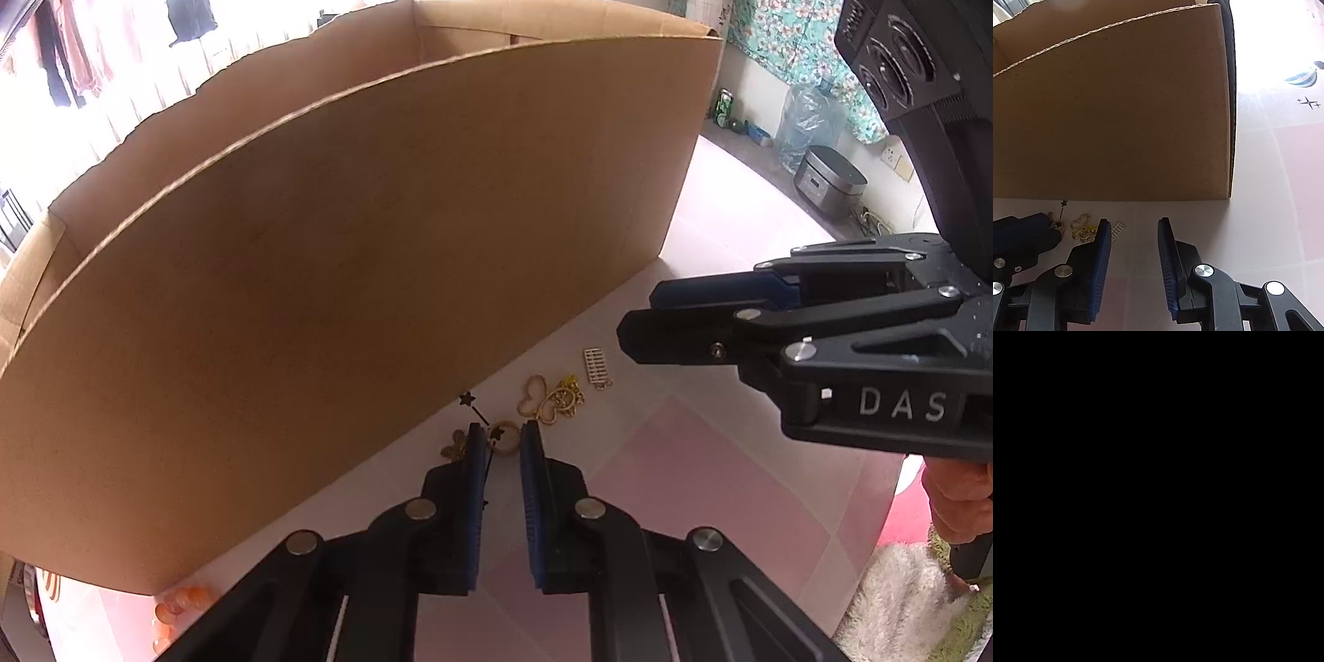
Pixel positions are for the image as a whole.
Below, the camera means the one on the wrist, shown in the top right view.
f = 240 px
**Question:** Out of the open cardboard box @ column 1092, row 133 and the charms @ column 1084, row 228, which one is the farther away?
**Answer:** The charms.

**Question:** Which sits further from the lens, point column 1089, row 178 or point column 1306, row 324?
**Answer:** Point column 1089, row 178.

**Question:** Point column 1148, row 89: less than 0.14m from camera? Yes or no?
**Answer:** Yes.

**Question:** How much distance lies between the open cardboard box @ column 1092, row 133 and the charms @ column 1084, row 228, point to point (m)?
**Answer:** 0.081m.

